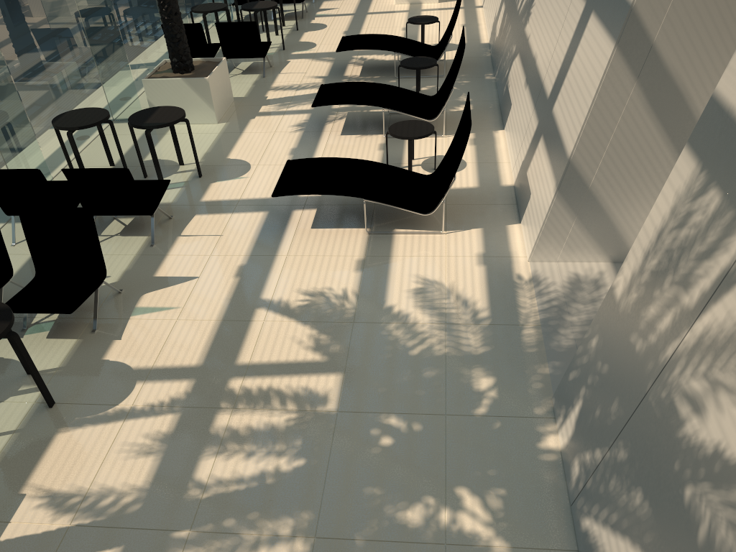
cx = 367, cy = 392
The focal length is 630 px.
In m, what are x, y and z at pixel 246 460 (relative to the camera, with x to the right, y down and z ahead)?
(-0.87, 0.48, 4.48)

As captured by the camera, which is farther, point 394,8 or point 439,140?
point 394,8

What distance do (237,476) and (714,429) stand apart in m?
2.96

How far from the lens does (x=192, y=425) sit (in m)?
4.76

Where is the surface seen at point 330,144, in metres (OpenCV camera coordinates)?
(-0.52, -3.43, 8.64)

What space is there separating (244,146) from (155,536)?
642 cm

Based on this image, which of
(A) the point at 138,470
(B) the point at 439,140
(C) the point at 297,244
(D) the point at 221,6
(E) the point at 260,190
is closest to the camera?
(A) the point at 138,470

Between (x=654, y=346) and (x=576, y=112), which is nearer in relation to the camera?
(x=654, y=346)

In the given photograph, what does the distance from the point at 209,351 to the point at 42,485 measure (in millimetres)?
1696

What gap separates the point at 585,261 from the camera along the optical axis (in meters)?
6.14

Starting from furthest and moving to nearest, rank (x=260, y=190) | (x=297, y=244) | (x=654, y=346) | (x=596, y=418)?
(x=260, y=190) > (x=297, y=244) > (x=596, y=418) > (x=654, y=346)

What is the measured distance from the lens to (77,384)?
5.17 m

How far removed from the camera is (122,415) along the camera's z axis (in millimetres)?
4882

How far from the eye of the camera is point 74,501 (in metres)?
4.28

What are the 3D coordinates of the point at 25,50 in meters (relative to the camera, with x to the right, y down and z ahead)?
(-4.17, -4.16, 7.63)

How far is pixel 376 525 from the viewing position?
4.01 metres

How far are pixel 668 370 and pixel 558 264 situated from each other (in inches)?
126

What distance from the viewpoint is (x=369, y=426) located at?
4661 mm

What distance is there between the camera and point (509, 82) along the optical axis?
29.4 feet

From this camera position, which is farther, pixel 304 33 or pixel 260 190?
pixel 304 33

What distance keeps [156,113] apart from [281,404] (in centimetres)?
482

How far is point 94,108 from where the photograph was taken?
7887 millimetres

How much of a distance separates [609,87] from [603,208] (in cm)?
106
